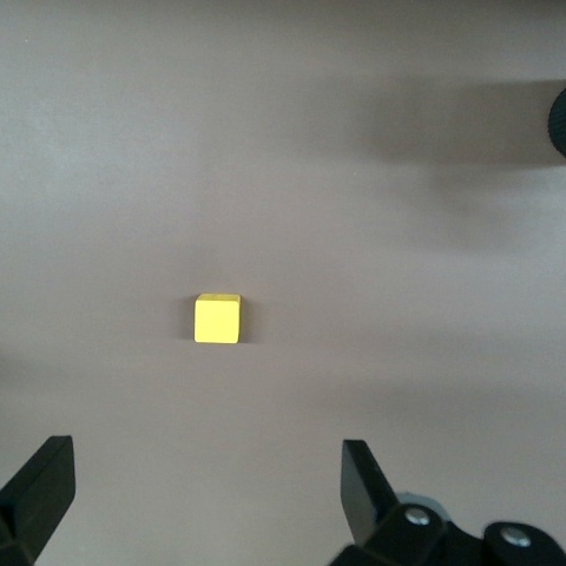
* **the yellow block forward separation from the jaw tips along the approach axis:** 35.4 cm
